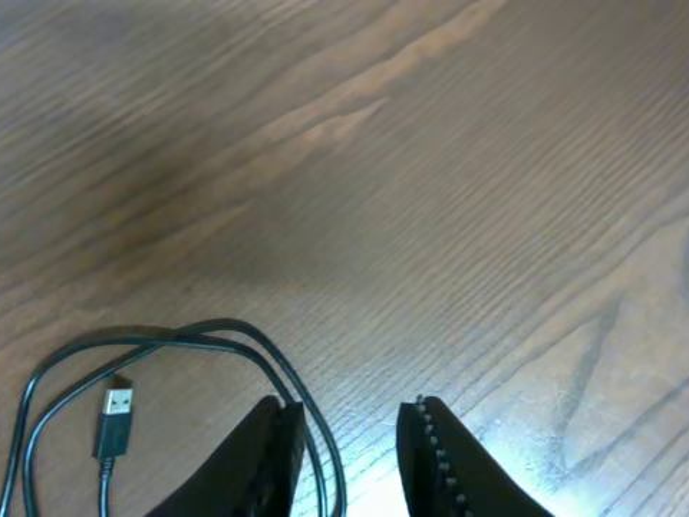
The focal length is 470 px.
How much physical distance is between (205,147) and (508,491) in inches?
9.85

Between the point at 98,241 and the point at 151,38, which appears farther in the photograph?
the point at 151,38

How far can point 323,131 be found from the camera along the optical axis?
276mm

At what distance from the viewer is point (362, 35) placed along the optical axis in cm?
28.9

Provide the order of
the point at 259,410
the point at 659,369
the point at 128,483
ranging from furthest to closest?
1. the point at 659,369
2. the point at 128,483
3. the point at 259,410

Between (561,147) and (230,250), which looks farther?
(561,147)

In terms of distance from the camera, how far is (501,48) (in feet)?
0.97

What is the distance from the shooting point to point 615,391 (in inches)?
10.44

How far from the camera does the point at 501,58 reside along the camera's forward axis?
0.29 metres

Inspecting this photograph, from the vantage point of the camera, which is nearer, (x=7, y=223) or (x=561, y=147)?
(x=7, y=223)

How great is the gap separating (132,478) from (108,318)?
83 mm

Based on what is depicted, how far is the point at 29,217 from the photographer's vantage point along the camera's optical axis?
0.25m

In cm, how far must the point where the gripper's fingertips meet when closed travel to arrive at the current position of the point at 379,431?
16.7

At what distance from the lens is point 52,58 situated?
270mm

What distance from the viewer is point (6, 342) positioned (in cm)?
24.2

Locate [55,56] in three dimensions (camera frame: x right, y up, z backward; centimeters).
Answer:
(-16.7, 11.7, -27.0)

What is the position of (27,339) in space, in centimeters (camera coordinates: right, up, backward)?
(-16.4, -4.2, -24.3)

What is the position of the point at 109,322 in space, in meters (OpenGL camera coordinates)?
(-0.124, -0.034, -0.248)

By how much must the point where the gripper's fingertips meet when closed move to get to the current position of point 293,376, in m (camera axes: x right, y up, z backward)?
(-0.027, -0.028, -0.150)

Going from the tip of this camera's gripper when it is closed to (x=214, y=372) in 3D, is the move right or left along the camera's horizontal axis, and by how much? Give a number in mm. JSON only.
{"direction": "left", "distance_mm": 69}

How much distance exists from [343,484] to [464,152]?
0.657 feet

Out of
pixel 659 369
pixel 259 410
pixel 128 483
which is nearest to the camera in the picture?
pixel 259 410

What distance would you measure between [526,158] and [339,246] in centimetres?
12.8

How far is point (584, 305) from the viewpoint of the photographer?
0.27 meters

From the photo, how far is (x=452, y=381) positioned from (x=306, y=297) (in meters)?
0.09

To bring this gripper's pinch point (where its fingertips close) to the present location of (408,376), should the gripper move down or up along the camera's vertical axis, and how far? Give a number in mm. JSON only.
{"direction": "down", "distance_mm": 32}

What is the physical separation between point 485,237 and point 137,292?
0.651 ft
